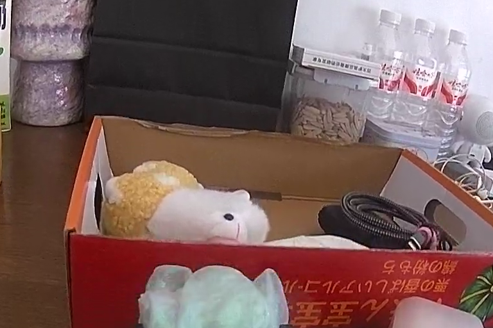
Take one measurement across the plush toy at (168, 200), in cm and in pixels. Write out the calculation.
Real size ≈ 10.9 cm
Edge pixels: (104, 196), (258, 206)
Size in pixels = sqrt((258 - 104)^2 + (206 - 196)^2) = 154 px
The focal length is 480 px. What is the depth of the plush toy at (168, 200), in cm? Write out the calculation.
Distance = focal length * real size / size in pixels = 480 * 10.9 / 154 = 34.0 cm
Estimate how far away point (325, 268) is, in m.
0.26
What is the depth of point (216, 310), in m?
0.13
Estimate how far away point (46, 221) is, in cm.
38.5
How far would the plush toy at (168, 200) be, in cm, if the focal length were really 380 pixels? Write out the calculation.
Distance = focal length * real size / size in pixels = 380 * 10.9 / 154 = 26.9 cm
